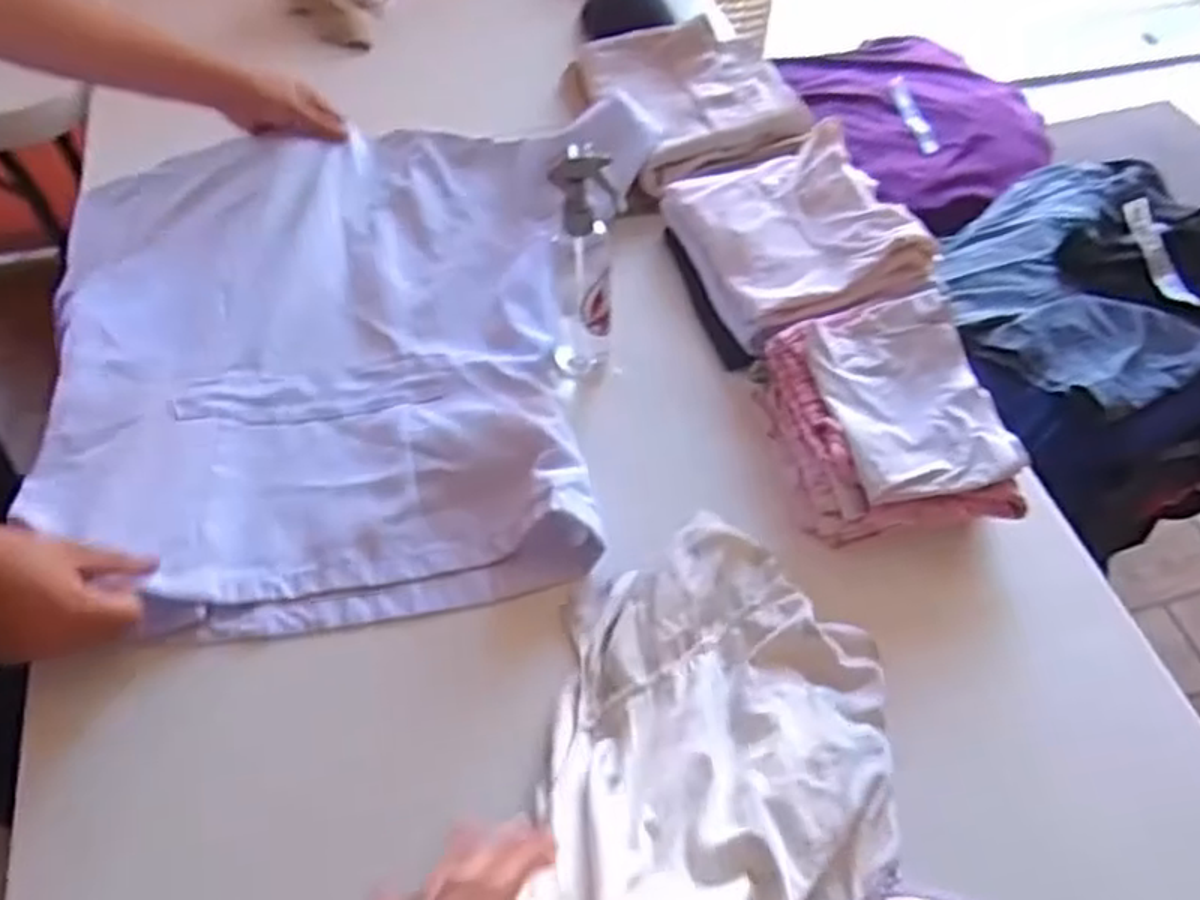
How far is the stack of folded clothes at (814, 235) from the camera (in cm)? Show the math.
Opposite edges: (709, 305), (919, 218)
Actual size ≈ 20.7 cm
Size in pixels = √((919 − 709)² + (305 − 218)²) = 227 px
Focal length ≈ 940 px
Distance from the camera = focal length × actual size ÷ size in pixels = 940 × 20.7 ÷ 227 = 85.7 cm
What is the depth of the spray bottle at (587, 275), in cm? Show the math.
Opposite edges: (585, 143), (592, 373)
Actual size ≈ 18.3 cm
Size in pixels = √((592 − 585)² + (373 − 143)²) = 230 px
Distance from the camera = focal length × actual size ÷ size in pixels = 940 × 18.3 ÷ 230 = 74.8 cm
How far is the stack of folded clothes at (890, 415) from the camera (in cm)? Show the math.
Opposite edges: (863, 303), (923, 524)
Actual size ≈ 17.8 cm
Size in pixels = √((923 − 863)² + (524 − 303)²) = 229 px
Distance from the camera = focal length × actual size ÷ size in pixels = 940 × 17.8 ÷ 229 = 73.1 cm
